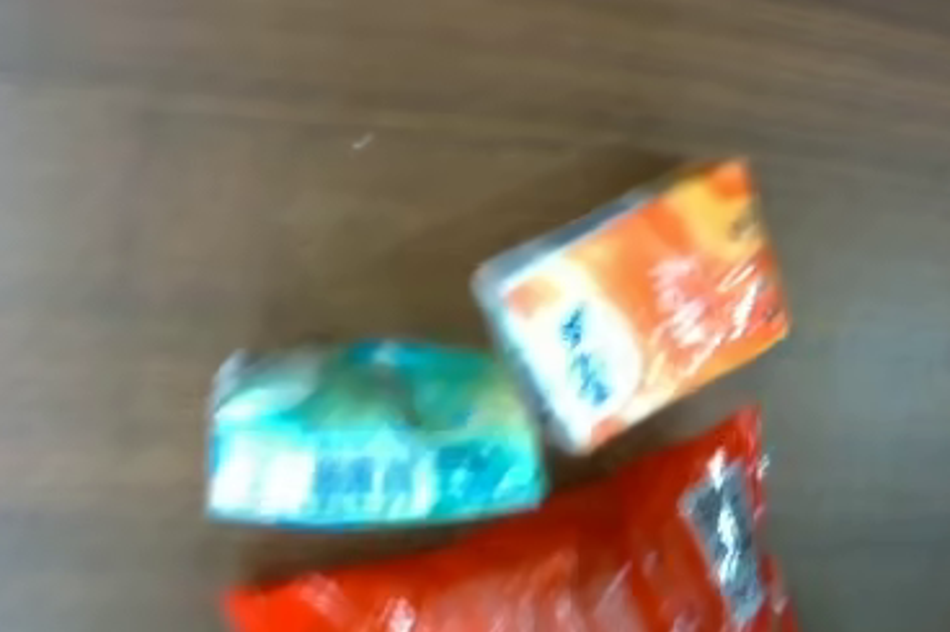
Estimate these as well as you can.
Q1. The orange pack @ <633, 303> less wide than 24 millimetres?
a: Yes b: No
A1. b: No

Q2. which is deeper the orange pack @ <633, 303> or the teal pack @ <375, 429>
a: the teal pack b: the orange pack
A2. b: the orange pack

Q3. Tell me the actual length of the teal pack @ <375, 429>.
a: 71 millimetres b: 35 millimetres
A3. a: 71 millimetres

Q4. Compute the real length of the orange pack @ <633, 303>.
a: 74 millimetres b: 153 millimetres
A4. a: 74 millimetres

